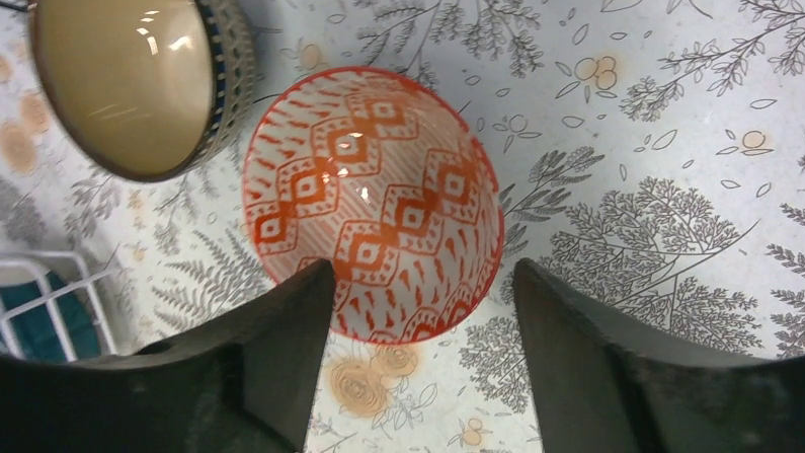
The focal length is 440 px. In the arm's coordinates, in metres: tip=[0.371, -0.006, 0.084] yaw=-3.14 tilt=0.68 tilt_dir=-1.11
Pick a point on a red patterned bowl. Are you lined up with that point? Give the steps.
Red patterned bowl: pixel (372, 201)
Spot straight below the gripper: (467, 220)
Error right in the image: about -0.053 m
Error up in the image: about 0.004 m
Image right, in the arm's axes = (cos(yaw), sin(yaw)) = (cos(-3.14), sin(-3.14)) = (-1.000, -0.002)
Image up, in the arm's axes = (-sin(yaw), cos(yaw)) = (0.002, -1.000)
Move = error right * image right + error up * image up = -0.053 * (-1.000, -0.002) + 0.004 * (0.002, -1.000) = (0.053, -0.004) m
Target = tip + move = (0.371, -0.006) + (0.053, -0.004) = (0.424, -0.010) m
Distance to move = sqrt(0.053^2 + (-0.004)^2) = 0.053 m
Lined up (within 0.02 m)? 0.053 >= 0.02, so no
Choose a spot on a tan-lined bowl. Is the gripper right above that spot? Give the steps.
Tan-lined bowl: pixel (123, 69)
Spot straight below the gripper: (467, 220)
Error right in the image: about -0.186 m
Error up in the image: about 0.071 m
Image right, in the arm's axes = (cos(yaw), sin(yaw)) = (cos(-3.14), sin(-3.14)) = (-1.000, -0.002)
Image up, in the arm's axes = (-sin(yaw), cos(yaw)) = (0.002, -1.000)
Move = error right * image right + error up * image up = -0.186 * (-1.000, -0.002) + 0.071 * (0.002, -1.000) = (0.186, -0.071) m
Target = tip + move = (0.371, -0.006) + (0.186, -0.071) = (0.557, -0.077) m
Distance to move = sqrt(0.186^2 + (-0.071)^2) = 0.199 m
Lined up (within 0.02 m)? 0.199 >= 0.02, so no
